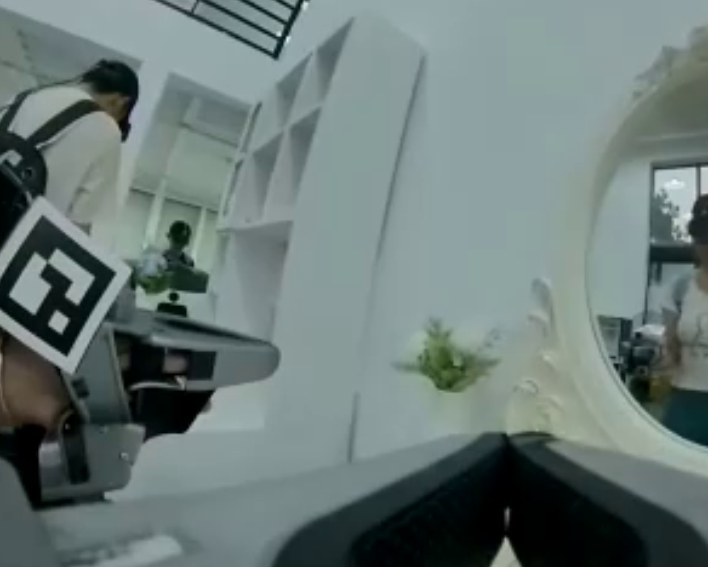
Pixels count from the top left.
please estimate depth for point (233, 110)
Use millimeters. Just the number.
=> 3246
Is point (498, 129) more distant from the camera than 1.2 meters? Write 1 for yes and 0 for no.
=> 0
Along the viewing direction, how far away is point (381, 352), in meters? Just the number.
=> 0.960
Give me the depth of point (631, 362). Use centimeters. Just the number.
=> 43.0
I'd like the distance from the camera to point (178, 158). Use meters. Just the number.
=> 3.972
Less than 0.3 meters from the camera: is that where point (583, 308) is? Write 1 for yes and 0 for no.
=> 0
